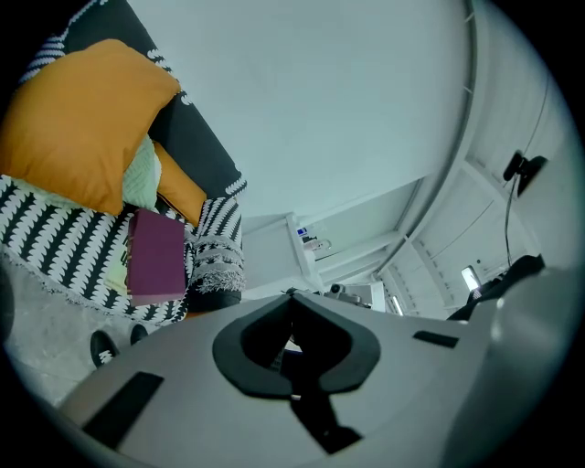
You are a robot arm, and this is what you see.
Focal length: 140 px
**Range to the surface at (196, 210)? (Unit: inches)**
About 21.1 inches from the camera.

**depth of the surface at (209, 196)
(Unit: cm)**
Depth: 64.5 centimetres.

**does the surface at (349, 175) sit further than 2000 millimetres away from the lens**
no

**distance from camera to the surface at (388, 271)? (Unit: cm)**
It's 363.6 centimetres away.

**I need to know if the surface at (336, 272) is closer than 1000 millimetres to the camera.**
no

